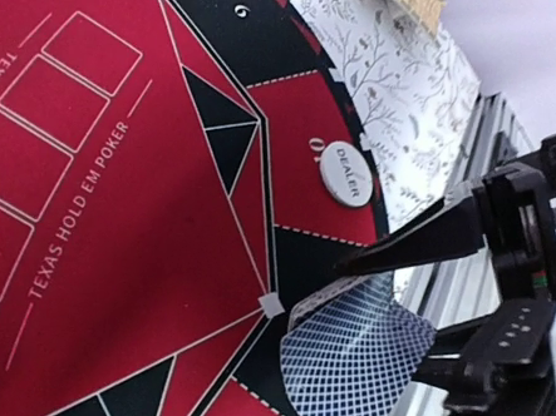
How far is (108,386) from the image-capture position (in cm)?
15.8

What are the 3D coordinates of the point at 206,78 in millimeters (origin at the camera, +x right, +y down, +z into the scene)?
(-42, -76, 241)

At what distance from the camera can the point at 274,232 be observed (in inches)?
9.34

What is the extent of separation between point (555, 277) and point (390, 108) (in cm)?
25.3

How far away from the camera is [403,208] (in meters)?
0.328

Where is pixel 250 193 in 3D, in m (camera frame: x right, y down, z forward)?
(-0.015, -0.008, 0.235)

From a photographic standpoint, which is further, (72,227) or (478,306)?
(478,306)

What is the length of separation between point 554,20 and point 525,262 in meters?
0.558

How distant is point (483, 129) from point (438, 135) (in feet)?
0.544

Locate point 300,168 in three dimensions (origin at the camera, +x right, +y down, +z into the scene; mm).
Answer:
(14, -25, 266)

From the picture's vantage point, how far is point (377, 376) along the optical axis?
16.5 cm

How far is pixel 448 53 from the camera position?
510 millimetres

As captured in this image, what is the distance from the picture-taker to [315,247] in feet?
0.830

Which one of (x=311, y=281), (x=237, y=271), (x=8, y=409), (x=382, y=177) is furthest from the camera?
(x=382, y=177)

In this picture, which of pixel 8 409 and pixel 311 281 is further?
pixel 311 281

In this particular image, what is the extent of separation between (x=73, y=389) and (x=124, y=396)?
0.074 ft

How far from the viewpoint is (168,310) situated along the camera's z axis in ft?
0.610

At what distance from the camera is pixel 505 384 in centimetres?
8.7

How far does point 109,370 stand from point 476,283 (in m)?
0.331

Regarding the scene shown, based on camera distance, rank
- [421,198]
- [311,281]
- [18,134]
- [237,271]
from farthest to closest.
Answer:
[421,198] → [311,281] → [237,271] → [18,134]

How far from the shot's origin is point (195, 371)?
18.4 cm

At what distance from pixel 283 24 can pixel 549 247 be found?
0.245m

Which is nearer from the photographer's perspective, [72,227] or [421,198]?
[72,227]
